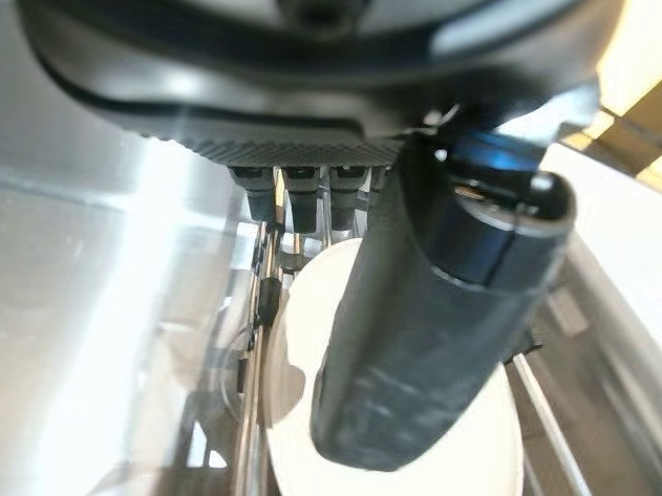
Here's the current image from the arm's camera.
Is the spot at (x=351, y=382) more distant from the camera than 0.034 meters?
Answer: Yes
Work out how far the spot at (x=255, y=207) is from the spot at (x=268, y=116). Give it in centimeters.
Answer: 10.7 centimeters
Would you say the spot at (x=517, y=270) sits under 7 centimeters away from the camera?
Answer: Yes
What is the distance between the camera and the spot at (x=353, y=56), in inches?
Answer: 1.8 inches
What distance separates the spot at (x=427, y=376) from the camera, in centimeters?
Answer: 5.9 centimeters
